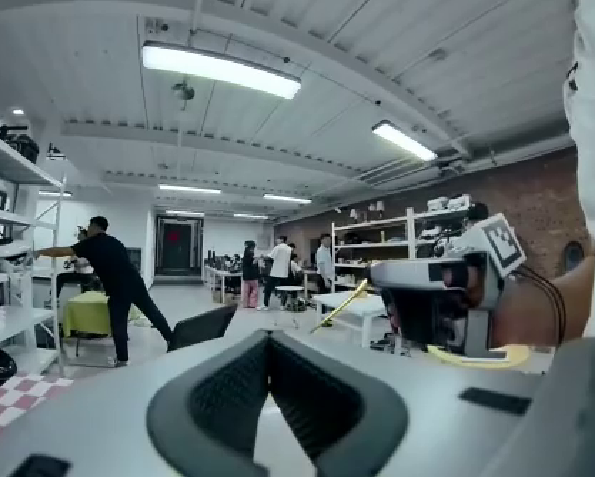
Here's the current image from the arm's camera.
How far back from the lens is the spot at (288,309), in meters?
4.461 meters
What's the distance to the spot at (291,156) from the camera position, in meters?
3.433 meters
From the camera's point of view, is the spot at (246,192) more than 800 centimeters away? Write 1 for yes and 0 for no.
0
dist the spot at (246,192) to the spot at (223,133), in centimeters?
202.3 centimeters
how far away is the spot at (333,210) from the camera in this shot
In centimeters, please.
494.6 centimeters
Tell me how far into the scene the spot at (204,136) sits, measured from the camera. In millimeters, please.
2689 millimeters
